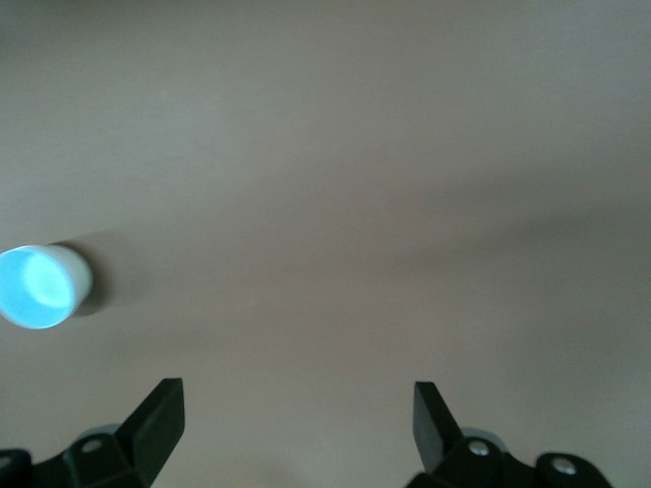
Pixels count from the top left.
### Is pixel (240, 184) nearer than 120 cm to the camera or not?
Yes.

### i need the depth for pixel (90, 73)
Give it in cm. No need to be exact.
Roughly 52 cm.

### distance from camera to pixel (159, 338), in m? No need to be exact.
Roughly 0.62 m.

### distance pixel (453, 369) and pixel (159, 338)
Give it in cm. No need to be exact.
Roughly 46 cm.

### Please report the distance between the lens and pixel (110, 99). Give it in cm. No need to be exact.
Roughly 53 cm.

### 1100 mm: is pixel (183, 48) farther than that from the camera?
No.

